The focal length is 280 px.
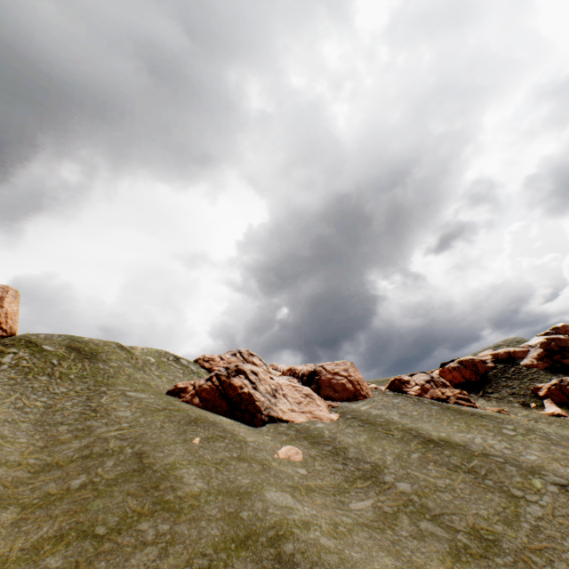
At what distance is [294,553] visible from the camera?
11.6 meters

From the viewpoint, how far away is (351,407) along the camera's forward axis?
32938mm

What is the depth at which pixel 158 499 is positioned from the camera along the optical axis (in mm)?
13953

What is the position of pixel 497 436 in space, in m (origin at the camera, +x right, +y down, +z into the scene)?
(18.63, 13.34, 24.89)

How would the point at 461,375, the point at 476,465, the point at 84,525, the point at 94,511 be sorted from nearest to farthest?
the point at 84,525
the point at 94,511
the point at 476,465
the point at 461,375

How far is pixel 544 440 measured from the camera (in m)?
24.6

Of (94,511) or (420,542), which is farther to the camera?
(420,542)

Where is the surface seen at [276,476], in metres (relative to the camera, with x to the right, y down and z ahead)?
(-0.47, 11.96, 17.77)

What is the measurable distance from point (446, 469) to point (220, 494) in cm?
1559

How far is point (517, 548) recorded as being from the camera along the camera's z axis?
13.7m

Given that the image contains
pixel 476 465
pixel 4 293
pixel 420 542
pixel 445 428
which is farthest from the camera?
pixel 4 293

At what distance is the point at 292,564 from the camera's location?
1119 centimetres

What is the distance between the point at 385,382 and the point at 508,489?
45080 millimetres

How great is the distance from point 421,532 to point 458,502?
3.86 meters

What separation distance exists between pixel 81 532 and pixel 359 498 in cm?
1432

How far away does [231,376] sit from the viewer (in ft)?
106

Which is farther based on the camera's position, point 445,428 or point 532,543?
point 445,428

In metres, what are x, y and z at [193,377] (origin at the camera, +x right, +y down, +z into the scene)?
(-15.02, 15.32, 46.91)

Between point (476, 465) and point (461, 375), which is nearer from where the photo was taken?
point (476, 465)

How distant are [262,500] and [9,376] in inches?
1135

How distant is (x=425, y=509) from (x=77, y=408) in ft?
90.8

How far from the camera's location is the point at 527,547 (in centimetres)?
1373

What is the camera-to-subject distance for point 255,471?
17.7 m
